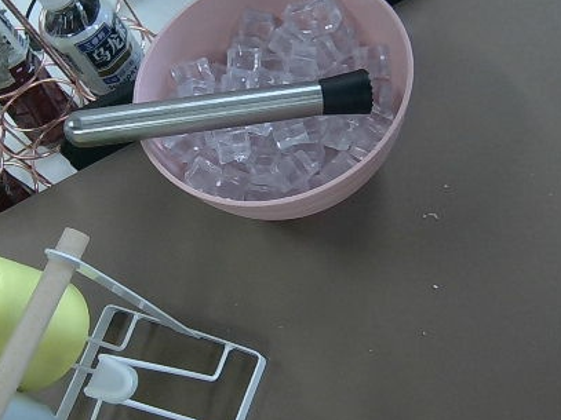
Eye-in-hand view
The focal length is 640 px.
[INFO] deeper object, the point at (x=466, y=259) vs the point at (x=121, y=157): the point at (x=121, y=157)
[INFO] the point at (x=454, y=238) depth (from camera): 46cm
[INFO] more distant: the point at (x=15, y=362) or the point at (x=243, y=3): the point at (x=243, y=3)
